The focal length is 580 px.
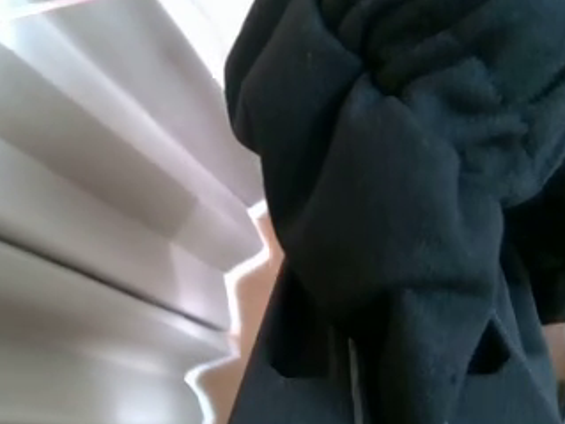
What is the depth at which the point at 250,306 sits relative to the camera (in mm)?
1431

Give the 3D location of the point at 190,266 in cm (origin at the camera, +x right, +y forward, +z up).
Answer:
(-18.9, 119.7, -11.4)

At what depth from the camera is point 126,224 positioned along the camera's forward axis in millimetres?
985

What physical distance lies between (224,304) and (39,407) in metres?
0.561

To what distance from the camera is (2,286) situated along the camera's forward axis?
75.1cm

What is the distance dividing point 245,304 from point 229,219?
0.256 meters

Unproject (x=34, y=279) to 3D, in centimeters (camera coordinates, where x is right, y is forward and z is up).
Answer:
(-33.6, 79.8, -9.2)

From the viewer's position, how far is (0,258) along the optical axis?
0.737 m

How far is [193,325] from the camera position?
122.2 cm

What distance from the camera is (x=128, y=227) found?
0.992 m

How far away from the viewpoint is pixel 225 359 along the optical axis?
1387mm

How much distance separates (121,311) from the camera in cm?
99.2

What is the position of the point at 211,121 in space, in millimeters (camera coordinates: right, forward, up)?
(-136, 1125, 173)

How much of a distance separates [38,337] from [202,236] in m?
0.455

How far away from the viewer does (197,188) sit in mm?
1157

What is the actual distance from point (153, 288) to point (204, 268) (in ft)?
0.630
